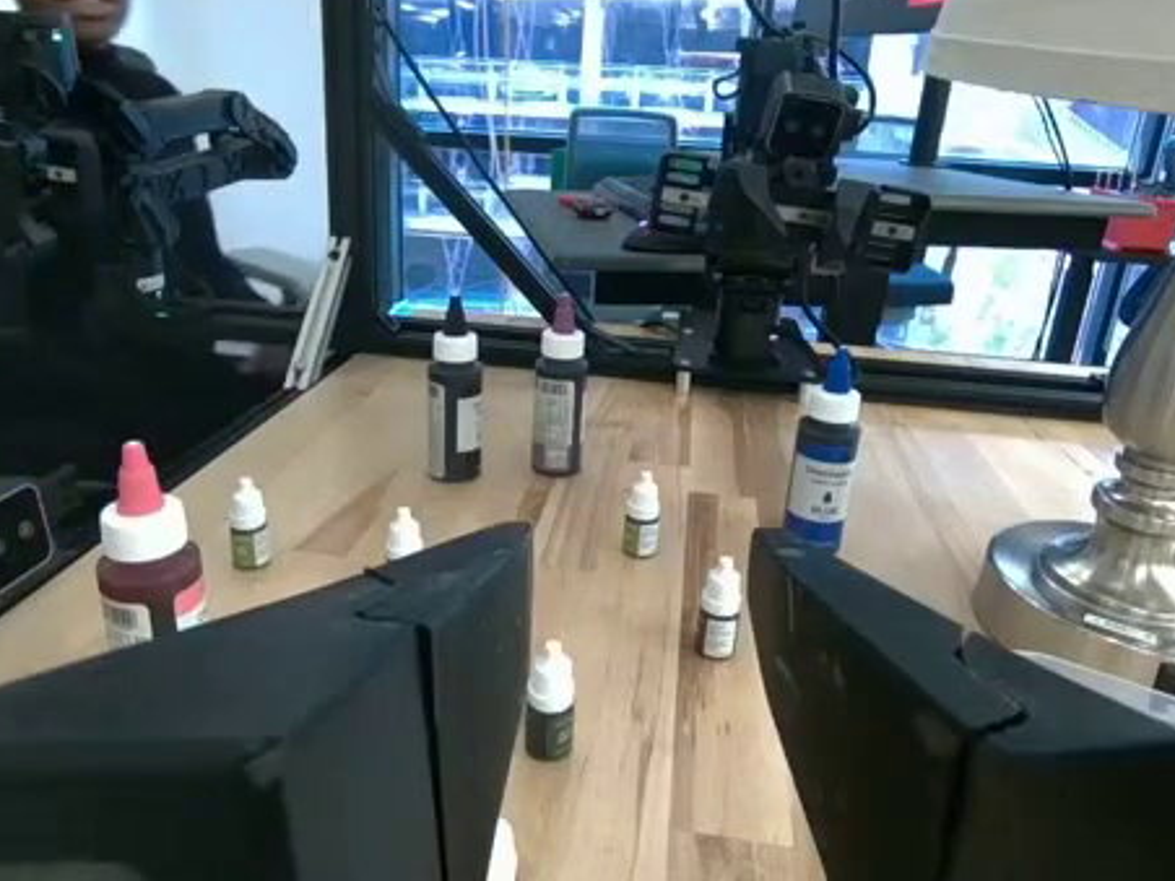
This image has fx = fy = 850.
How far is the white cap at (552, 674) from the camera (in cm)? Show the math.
True span ~ 2.6 cm
Edge pixels: (552, 640), (552, 713)
Apparent span = 713 - 640 = 73 px
Depth = focal length * true span / apparent span = 850 * 2.6 / 73 = 30.3 cm
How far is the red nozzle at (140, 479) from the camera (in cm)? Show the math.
True span ~ 2.5 cm
Edge pixels: (140, 443), (140, 515)
Apparent span = 515 - 443 = 72 px
Depth = focal length * true span / apparent span = 850 * 2.5 / 72 = 29.5 cm
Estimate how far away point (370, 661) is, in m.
0.055
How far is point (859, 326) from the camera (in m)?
1.031
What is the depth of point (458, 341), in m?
0.516
